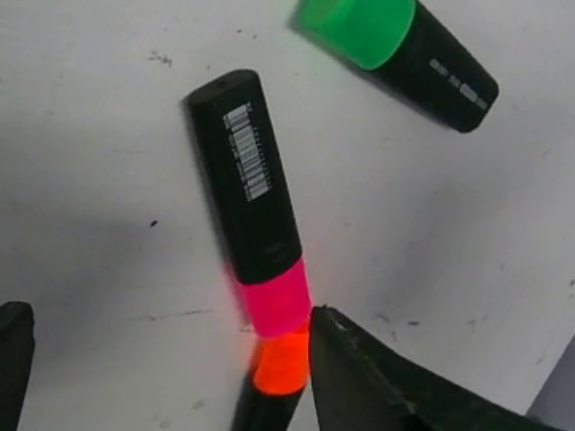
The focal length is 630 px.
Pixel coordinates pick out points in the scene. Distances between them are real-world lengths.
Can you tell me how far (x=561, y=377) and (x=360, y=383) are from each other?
1.691 ft

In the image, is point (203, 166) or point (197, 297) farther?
point (197, 297)

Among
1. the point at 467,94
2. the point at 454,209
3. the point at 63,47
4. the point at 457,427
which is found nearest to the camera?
the point at 457,427

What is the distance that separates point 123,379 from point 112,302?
1.48 inches

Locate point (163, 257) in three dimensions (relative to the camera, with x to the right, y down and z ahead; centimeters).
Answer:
(-4.3, 1.5, 21.2)

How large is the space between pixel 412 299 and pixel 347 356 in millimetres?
221

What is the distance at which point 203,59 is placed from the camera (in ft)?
0.614

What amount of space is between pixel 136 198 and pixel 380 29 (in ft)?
0.303

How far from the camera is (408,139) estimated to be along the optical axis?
10.35 inches

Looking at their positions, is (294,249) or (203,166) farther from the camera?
(294,249)

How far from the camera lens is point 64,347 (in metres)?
0.203

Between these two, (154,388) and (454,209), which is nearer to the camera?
(154,388)

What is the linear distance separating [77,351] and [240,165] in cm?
8.6

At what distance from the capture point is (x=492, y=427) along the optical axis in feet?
0.266

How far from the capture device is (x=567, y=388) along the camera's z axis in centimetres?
55.6

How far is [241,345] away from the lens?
26.1 cm

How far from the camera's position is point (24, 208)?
0.172 meters

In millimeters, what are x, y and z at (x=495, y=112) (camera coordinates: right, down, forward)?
(89, -44, 291)

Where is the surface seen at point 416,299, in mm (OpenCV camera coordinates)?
(63, 42, 327)

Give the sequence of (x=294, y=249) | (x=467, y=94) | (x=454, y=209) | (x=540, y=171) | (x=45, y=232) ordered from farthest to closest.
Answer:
(x=540, y=171) → (x=454, y=209) → (x=467, y=94) → (x=294, y=249) → (x=45, y=232)

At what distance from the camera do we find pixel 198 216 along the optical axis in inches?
8.42

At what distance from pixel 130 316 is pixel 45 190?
0.061 meters

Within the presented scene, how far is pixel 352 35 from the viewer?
0.654ft
